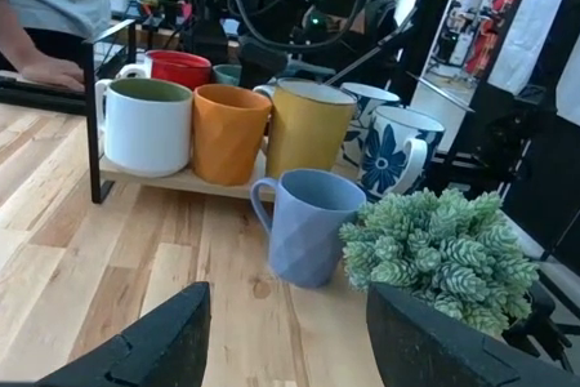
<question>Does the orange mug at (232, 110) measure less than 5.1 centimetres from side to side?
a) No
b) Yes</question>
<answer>a</answer>
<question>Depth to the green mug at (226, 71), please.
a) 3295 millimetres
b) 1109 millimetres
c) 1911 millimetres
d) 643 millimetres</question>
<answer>d</answer>
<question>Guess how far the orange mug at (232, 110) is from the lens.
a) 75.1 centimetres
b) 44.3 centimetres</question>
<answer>b</answer>
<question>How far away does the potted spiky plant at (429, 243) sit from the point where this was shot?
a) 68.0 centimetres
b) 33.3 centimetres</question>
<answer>b</answer>
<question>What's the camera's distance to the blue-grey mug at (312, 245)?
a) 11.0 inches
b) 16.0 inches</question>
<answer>b</answer>
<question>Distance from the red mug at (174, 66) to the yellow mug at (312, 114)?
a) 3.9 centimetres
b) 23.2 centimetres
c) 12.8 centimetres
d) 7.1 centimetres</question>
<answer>b</answer>
